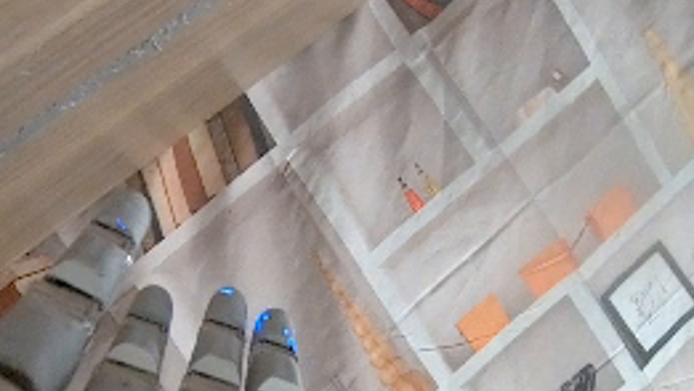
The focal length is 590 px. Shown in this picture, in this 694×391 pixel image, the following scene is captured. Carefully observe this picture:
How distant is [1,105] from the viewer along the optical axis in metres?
0.300

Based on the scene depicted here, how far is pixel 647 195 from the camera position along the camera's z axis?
2.422ft

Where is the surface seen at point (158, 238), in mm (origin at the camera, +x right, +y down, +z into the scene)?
(-198, 42, 603)

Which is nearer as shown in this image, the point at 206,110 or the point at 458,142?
the point at 206,110

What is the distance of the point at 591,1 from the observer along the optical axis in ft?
2.457

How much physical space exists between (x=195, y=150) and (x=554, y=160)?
39.8 centimetres

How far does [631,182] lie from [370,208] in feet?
1.005

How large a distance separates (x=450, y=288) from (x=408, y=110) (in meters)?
0.190

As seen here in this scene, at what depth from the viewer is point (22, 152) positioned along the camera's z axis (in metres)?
0.365

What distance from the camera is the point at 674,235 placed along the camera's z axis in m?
0.742

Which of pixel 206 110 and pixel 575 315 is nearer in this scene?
pixel 206 110

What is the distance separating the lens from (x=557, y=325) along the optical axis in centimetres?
69.3

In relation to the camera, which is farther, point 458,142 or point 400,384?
point 458,142

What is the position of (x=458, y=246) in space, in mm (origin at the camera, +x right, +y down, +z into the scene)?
(121, 56, 684)

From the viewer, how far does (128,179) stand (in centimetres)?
59.1

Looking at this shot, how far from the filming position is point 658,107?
75.5 centimetres

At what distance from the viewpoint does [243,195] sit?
633 millimetres

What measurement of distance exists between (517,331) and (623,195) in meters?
0.190

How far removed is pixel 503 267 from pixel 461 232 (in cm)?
6.1

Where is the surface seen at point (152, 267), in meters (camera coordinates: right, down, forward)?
(-0.203, 0.070, 0.597)

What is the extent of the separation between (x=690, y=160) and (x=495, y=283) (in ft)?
0.889
